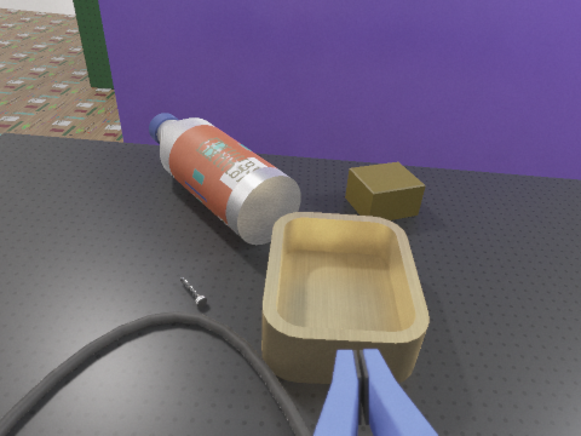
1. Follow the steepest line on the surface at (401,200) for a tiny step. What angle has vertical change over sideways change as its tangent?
around 90 degrees
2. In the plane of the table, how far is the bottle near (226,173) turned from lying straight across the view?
around 52 degrees
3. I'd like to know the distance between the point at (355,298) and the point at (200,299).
around 9.9 cm
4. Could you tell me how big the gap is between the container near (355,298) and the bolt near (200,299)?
around 3.8 cm
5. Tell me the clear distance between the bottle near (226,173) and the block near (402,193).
around 5.8 cm
